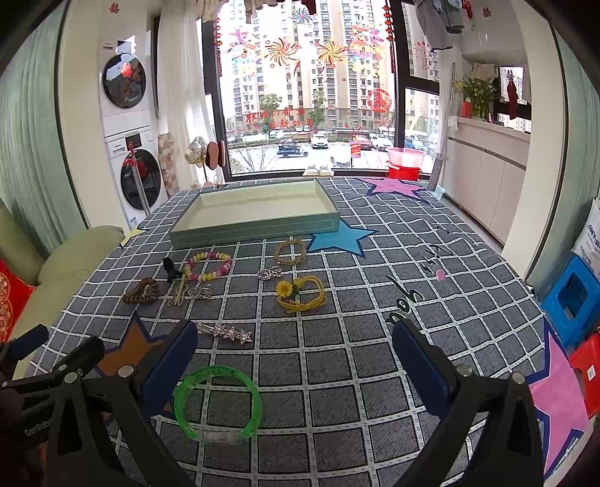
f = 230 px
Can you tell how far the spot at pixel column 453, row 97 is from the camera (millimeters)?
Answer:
1376 mm
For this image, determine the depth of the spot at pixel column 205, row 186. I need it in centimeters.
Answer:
182.3 cm
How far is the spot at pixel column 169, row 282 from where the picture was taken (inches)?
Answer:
11.6 in
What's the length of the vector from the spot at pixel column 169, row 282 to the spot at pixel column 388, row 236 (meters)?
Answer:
0.350 m
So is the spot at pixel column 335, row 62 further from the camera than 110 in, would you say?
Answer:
no
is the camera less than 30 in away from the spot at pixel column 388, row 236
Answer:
yes
